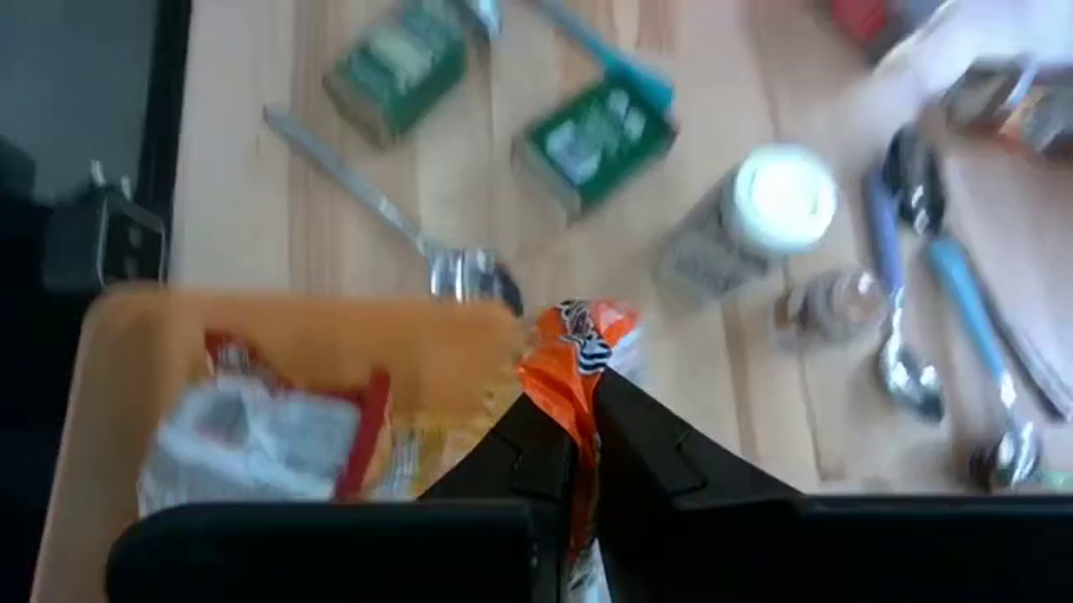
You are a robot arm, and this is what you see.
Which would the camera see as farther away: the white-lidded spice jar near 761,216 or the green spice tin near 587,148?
The green spice tin.
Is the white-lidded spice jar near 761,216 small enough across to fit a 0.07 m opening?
Yep.
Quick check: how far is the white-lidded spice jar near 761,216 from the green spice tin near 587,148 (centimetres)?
11.9 cm.
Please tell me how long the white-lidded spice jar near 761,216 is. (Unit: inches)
3.6 in.
